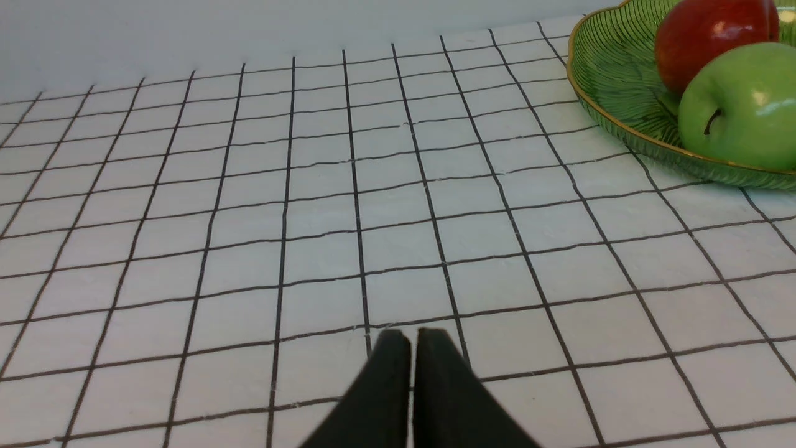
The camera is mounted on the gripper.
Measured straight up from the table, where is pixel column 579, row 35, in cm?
4.3 cm

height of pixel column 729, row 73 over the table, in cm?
7.4 cm

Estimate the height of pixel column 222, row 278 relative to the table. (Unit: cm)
0.0 cm

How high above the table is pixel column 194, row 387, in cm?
0.0 cm

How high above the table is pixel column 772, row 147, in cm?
4.5 cm

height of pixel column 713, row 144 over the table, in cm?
3.5 cm

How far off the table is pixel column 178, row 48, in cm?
2.5 cm

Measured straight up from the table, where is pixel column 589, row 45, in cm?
3.4 cm

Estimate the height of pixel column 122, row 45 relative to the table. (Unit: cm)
3.6 cm

